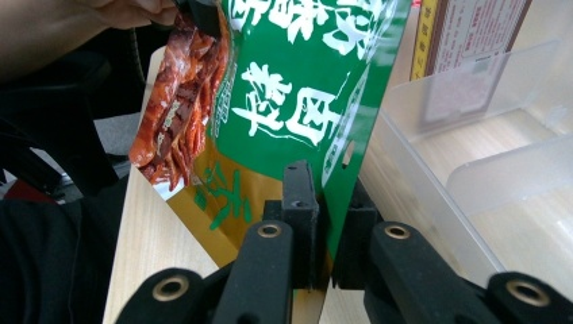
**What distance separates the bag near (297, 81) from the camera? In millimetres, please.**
136 mm

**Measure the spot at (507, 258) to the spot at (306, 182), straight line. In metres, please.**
0.162 m

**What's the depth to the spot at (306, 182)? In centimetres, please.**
8.7 cm

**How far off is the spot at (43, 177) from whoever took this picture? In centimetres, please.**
120.1 cm

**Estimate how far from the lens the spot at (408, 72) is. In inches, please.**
9.1 in

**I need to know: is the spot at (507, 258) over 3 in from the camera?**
yes

